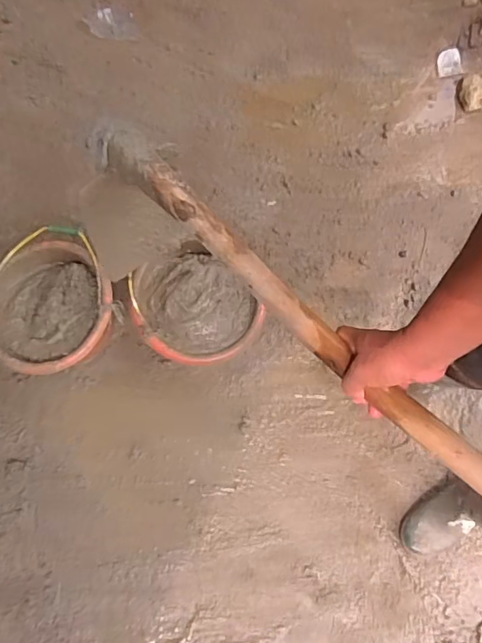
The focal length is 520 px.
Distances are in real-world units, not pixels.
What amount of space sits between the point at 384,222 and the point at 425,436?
2.903 feet

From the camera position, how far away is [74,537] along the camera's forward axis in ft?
3.889

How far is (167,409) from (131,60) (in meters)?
1.002

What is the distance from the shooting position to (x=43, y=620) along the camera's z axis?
1.135 m

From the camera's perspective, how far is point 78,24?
1567 millimetres

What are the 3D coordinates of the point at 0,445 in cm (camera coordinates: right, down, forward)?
(-56.3, 29.4, 125.4)

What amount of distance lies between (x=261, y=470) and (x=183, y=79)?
1.086m

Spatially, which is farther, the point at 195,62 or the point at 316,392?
the point at 195,62

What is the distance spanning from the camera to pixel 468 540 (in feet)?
3.650

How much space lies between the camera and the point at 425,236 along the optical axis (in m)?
1.320

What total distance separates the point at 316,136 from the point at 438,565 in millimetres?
1101

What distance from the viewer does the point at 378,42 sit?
146.8cm

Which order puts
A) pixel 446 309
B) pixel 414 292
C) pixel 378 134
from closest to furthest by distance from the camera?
pixel 446 309 → pixel 414 292 → pixel 378 134

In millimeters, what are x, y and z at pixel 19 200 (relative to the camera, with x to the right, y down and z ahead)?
(-587, -321, 1427)

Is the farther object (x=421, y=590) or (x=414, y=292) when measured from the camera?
(x=414, y=292)

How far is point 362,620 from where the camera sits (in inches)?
43.13

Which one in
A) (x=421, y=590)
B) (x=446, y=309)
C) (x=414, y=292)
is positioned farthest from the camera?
(x=414, y=292)

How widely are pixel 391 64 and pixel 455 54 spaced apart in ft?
0.595

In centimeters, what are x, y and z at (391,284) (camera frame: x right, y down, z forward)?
(37.8, -9.1, 128.6)

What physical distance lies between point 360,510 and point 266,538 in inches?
8.66

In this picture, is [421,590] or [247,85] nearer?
[421,590]

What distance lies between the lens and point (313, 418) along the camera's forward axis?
1220 mm

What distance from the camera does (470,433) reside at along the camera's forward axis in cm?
118.3
